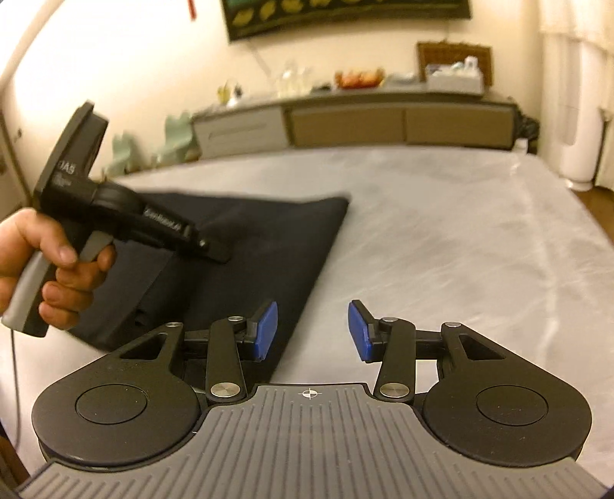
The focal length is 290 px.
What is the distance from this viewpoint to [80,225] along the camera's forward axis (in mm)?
180

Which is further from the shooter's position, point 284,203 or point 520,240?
point 284,203

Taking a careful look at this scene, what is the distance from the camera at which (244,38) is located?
1.323m

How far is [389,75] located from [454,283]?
151.2cm

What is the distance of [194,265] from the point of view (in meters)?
0.286

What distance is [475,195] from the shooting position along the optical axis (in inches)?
13.19

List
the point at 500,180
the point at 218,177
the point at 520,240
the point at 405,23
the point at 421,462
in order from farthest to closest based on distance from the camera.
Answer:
the point at 405,23
the point at 218,177
the point at 500,180
the point at 520,240
the point at 421,462

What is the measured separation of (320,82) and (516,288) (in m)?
1.549

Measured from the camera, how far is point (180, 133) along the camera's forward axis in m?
1.800

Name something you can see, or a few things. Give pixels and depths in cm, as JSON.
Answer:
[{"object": "long low sideboard", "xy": [364, 123], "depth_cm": 125.1}, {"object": "garment", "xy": [269, 245], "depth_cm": 30.5}]

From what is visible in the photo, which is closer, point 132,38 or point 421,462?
point 421,462

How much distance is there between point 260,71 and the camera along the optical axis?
59.65 inches

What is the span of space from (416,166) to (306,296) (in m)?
0.300

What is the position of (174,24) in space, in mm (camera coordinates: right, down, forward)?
(-965, -1539, 1366)

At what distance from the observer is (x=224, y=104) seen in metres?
1.576

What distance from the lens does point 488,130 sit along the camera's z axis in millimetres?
1082

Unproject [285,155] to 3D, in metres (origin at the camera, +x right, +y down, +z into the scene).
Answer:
(-0.056, -0.182, 0.552)

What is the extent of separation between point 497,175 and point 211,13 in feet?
6.260
